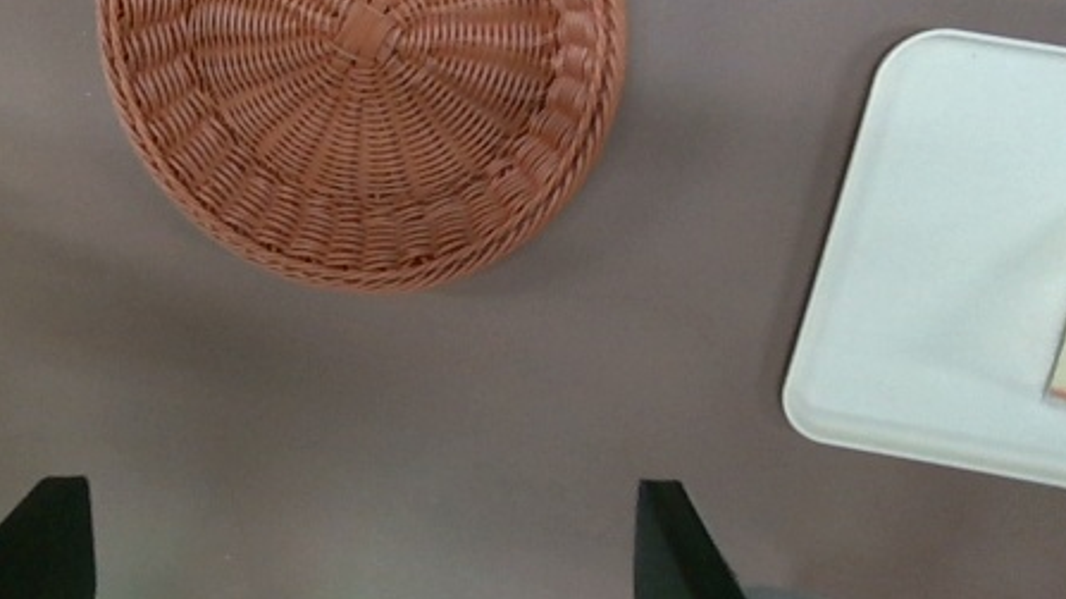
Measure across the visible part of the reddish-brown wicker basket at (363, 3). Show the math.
Actual span ≈ 28.8 cm
Edge pixels: (101, 19), (623, 19)
Span in the image = 623 − 101 = 522 px
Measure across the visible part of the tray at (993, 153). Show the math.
Actual span ≈ 26.8 cm
Edge pixels: (986, 471), (1063, 48)
Span in the image = √((1063 − 986)² + (471 − 48)²) = 430 px
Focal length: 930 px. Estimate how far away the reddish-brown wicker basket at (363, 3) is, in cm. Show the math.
Depth = focal length × actual span / span in the image = 930 × 28.8 / 522 = 51.3 cm
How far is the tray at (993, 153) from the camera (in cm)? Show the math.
Depth = focal length × actual span / span in the image = 930 × 26.8 / 430 = 58.0 cm
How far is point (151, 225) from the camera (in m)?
0.616
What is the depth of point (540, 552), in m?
0.654
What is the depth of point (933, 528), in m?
0.609
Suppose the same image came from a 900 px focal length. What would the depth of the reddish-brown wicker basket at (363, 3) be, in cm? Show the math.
Depth = focal length × actual span / span in the image = 900 × 28.8 / 522 = 49.7 cm
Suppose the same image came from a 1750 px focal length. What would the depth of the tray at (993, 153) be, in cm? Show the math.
Depth = focal length × actual span / span in the image = 1750 × 26.8 / 430 = 109.1 cm
